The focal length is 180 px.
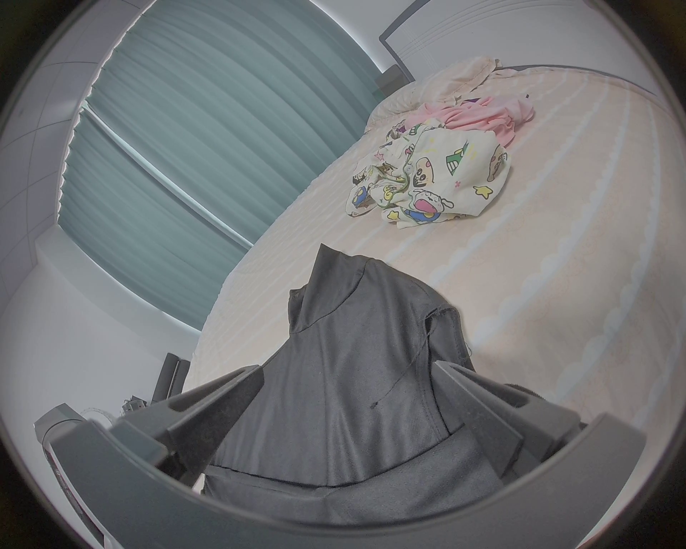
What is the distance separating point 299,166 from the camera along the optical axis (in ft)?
4.312

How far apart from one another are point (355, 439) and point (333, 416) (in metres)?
0.038

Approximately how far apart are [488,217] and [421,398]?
0.688 feet

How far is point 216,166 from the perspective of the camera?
115.0 cm

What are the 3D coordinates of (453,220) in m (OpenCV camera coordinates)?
(0.145, -0.071, 0.216)

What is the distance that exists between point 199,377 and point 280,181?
1399mm

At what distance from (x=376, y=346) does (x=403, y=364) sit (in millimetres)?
39

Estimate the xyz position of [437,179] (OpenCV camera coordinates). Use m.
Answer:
(0.127, -0.127, 0.216)

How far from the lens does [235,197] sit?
1.329 metres

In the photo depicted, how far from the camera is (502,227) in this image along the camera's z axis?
16.3 centimetres

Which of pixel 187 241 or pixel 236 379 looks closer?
pixel 236 379

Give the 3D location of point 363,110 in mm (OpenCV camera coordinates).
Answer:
(162, -1294, 1161)

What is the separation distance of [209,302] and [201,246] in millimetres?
716

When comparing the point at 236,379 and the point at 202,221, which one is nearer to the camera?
the point at 236,379

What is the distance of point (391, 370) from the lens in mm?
167

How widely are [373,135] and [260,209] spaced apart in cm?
109.1

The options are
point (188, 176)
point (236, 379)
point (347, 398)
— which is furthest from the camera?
point (188, 176)

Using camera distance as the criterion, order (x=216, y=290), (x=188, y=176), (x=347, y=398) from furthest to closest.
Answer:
(x=216, y=290)
(x=188, y=176)
(x=347, y=398)

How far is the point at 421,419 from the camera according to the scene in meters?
0.122

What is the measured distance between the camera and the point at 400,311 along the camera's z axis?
0.644ft

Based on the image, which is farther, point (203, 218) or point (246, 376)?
point (203, 218)

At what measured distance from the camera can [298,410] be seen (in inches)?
8.08

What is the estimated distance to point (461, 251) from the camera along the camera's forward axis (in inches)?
7.41
